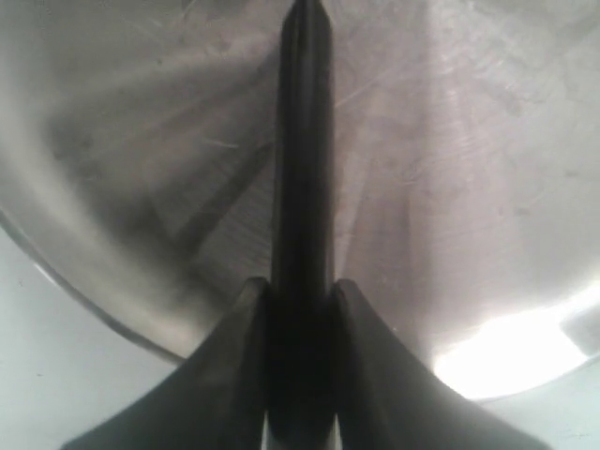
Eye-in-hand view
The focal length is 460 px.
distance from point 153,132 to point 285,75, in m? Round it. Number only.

0.04

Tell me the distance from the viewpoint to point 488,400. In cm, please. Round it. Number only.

16

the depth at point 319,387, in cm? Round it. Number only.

11

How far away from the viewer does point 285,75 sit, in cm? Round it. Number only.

12

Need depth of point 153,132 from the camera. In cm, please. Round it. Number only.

13

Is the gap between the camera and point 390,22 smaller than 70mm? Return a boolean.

false

